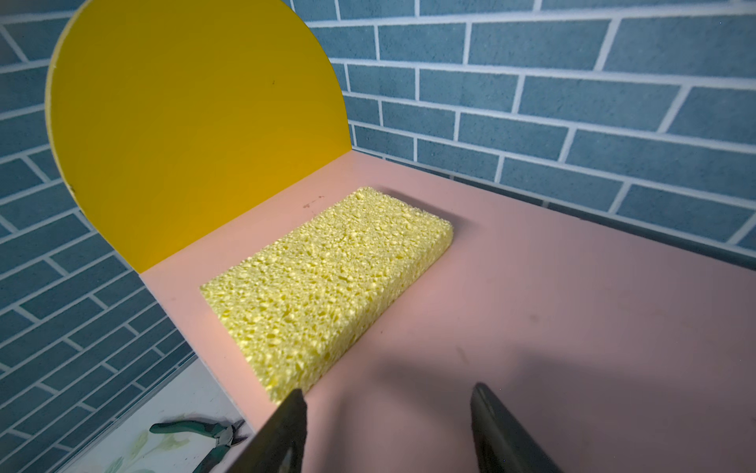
Would swinging the camera right bring the pink top board at (602, 326) closer to the middle of the image? yes
If the pink top board at (602, 326) were slid straight up to the top edge of the photo, would it still be in the right half? yes
